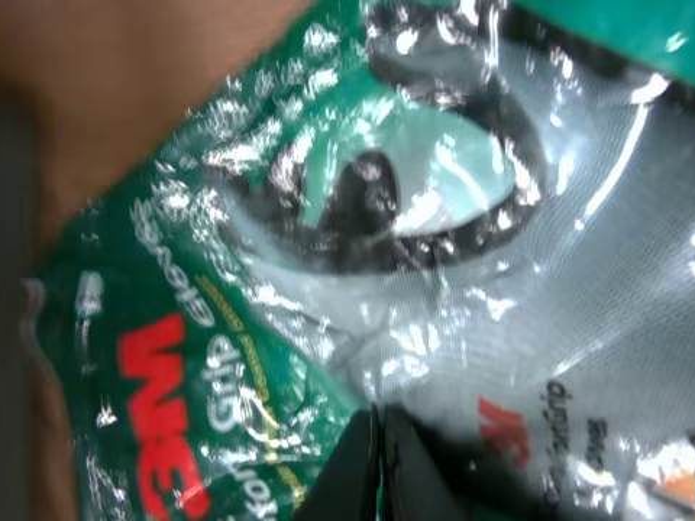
If I'm looking through this camera, how far away is the surface at [157, 222]?
0.137 m
Is the surface at [427, 417] at a shallower depth than the surface at [201, 161]?
yes
Give the depth of the surface at [149, 119] relative to the camera.
0.155 m
